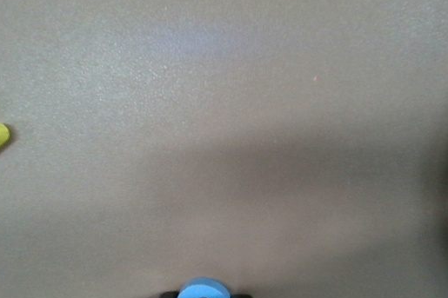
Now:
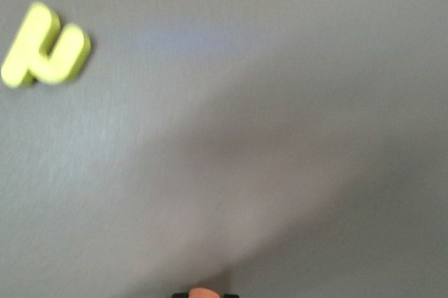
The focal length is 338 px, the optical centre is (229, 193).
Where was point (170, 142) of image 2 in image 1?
[56, 244]
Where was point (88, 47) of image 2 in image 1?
[5, 137]
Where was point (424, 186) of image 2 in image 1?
out of view
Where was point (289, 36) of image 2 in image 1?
[194, 195]
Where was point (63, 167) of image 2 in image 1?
out of view
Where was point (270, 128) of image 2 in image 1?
[151, 266]
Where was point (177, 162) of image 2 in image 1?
[58, 264]
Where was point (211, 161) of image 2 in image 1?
[89, 274]
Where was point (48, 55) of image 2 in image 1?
out of view
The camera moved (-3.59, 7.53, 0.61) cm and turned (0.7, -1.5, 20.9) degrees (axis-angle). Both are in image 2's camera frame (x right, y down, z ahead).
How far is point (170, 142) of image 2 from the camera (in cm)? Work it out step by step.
Match in image 1: (56, 244)
Lens distortion: small
Corrected for the turn = (56, 244) rotated by (-0.7, 1.5, -20.9) degrees = (96, 304)
Shift in y = 304 - 142 = 162 px
Pixels from centre = 304 - 193 = 111 px
Depth = (focal length × move down - pixels from centre × move ahead) / shift = (338 × 7.53 - 111 × 0.61) / 162 = (2545.14 - 67.71) / 162 = 2477.43 / 162 = 15.3 cm
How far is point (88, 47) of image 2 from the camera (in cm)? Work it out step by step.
Match in image 1: (5, 137)
Lens distortion: small
Corrected for the turn = (5, 137) rotated by (-0.7, 1.5, -20.9) degrees = (13, 223)
Shift in y = 223 - 47 = 176 px
Pixels from centre = 223 - 193 = 30 px
Depth = (focal length × move down - pixels from centre × move ahead) / shift = (338 × 7.53 - 30 × 0.61) / 176 = (2545.14 - 18.3) / 176 = 2526.84 / 176 = 14.4 cm
